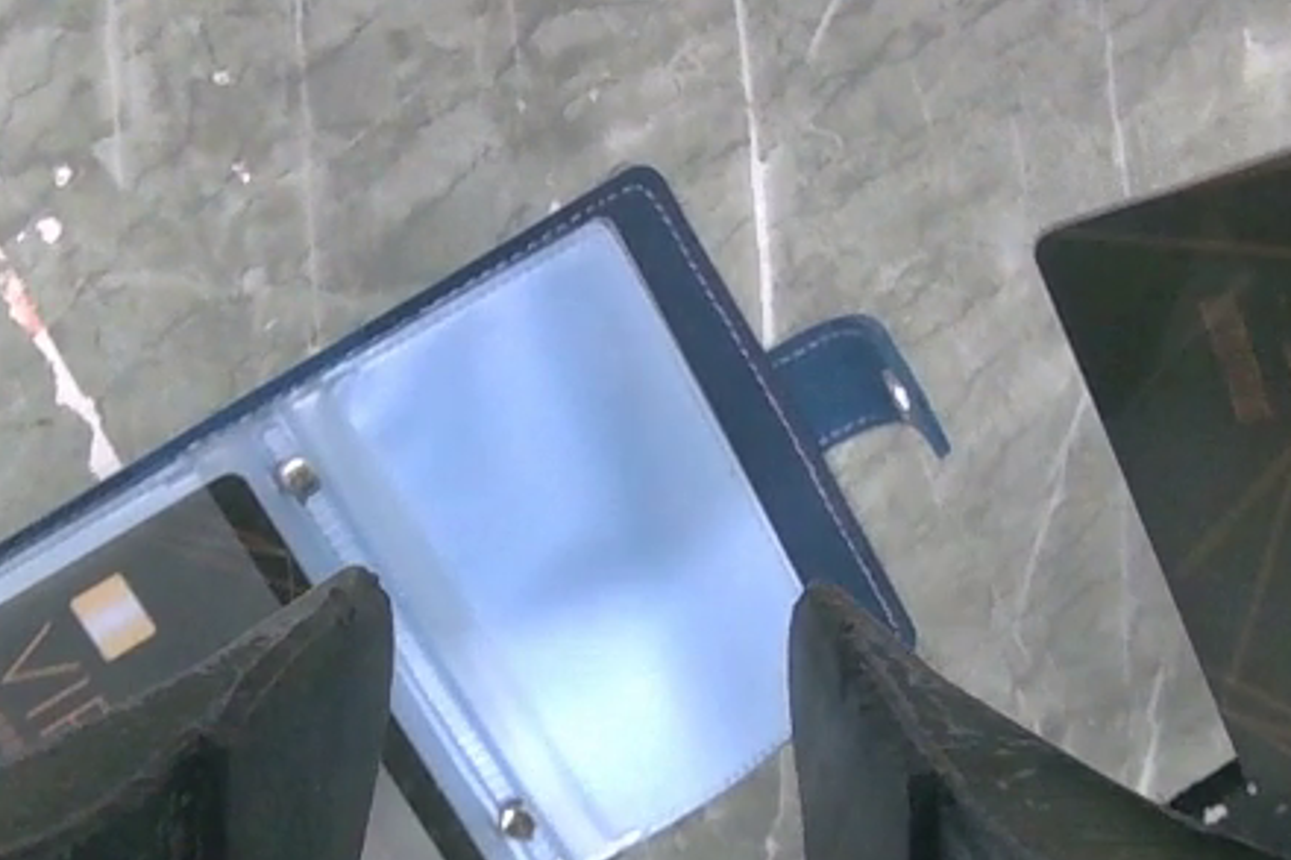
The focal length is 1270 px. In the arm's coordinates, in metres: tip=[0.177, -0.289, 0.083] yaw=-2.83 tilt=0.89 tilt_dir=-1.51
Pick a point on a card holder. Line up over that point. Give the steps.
Card holder: at (544, 450)
Going straight down, the gripper lands at: (490, 544)
Gap right in the image ~ 0.009 m
Gap up in the image ~ 0.016 m
Image right, in the arm's axes = (cos(yaw), sin(yaw)) = (cos(-2.83), sin(-2.83)) = (-0.952, -0.307)
Image up, in the arm's axes = (-sin(yaw), cos(yaw)) = (0.307, -0.952)
Move = gap right * image right + gap up * image up = 0.009 * (-0.952, -0.307) + 0.016 * (0.307, -0.952) = (-0.004, -0.018) m
Goal = tip + move = (0.177, -0.289) + (-0.004, -0.018) = (0.173, -0.307) m
Length of the move = sqrt((-0.004)**2 + (-0.018)**2) = 0.018 m
Lined up already (within 0.02 m)? 0.018 < 0.02, so yes
